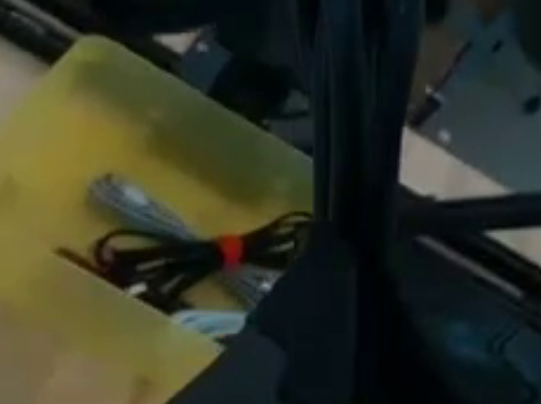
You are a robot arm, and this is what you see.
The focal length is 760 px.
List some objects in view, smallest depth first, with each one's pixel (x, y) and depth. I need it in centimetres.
- white cable: [215, 325]; 46.7 cm
- black cable bundle: [158, 268]; 48.7 cm

